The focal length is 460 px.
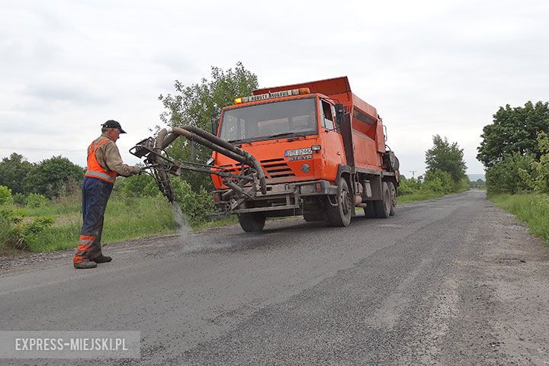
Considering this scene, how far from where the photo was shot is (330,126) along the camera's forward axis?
9.51 meters

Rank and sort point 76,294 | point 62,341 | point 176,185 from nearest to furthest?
1. point 62,341
2. point 76,294
3. point 176,185

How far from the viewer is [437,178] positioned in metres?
52.8

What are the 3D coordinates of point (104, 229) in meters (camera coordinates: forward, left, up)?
(11.64, 4.32, -1.19)

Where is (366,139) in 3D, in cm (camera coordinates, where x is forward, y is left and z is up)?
(1264, -253, 121)

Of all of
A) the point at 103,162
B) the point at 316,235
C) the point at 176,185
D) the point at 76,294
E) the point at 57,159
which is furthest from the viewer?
the point at 57,159

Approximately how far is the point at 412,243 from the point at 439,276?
2.33m

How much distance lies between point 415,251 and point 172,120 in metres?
10.9

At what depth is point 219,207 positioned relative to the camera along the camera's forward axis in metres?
9.05

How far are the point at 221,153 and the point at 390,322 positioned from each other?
513 centimetres

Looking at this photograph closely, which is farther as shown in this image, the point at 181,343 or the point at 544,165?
the point at 544,165

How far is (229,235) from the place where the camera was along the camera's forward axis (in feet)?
31.6

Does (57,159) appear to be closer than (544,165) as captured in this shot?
No

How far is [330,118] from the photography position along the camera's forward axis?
9594 millimetres

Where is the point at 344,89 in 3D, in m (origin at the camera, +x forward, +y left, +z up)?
(10.90, -1.65, 2.22)

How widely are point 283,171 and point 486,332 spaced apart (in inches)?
237

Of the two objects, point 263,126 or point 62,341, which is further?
point 263,126

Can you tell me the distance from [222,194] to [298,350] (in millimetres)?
6435

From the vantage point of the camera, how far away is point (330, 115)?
9.62 meters

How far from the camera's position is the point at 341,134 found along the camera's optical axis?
10648 millimetres

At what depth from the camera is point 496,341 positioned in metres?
2.91

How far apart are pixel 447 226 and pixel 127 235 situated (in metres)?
7.36

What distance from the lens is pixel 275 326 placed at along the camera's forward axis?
3.23m
